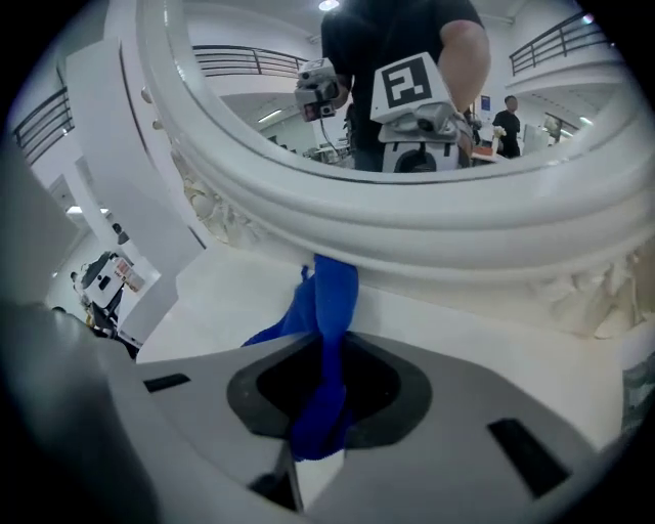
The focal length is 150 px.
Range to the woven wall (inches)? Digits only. not in frame
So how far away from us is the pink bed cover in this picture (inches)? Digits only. pink bed cover not visible
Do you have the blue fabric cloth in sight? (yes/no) yes
